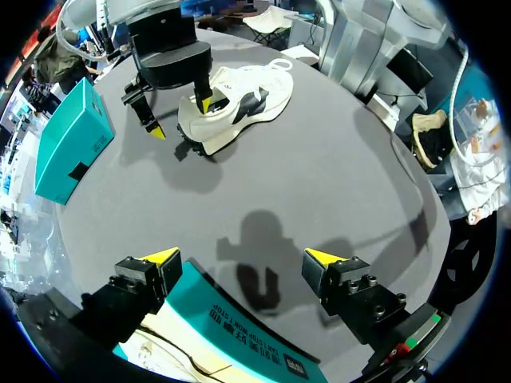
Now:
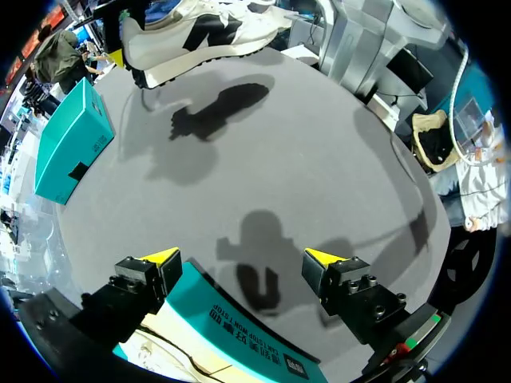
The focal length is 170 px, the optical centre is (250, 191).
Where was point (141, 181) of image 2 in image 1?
[142, 182]
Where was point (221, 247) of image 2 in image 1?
[221, 247]
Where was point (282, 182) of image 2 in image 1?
[282, 182]
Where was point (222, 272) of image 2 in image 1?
[222, 272]
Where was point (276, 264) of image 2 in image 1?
[276, 264]
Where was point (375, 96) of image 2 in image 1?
[375, 96]
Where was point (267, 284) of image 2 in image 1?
[267, 284]
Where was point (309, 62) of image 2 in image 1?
[309, 62]
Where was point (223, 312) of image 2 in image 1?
[223, 312]
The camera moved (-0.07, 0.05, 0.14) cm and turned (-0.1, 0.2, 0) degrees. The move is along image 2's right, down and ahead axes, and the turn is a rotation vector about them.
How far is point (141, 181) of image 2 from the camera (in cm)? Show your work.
Same point in image 1: (142, 182)
Lens distortion: too large to triangulate
Depth by eye: about 30.9 cm
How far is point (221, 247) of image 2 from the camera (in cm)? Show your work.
Same point in image 1: (221, 247)
Lens distortion: small
Corrected for the turn = (221, 247) rotated by (0.1, -0.2, 0) degrees = (220, 247)
Disparity in x = 220 - 221 = -1 px, too small to triangulate
Depth by eye: about 27.6 cm
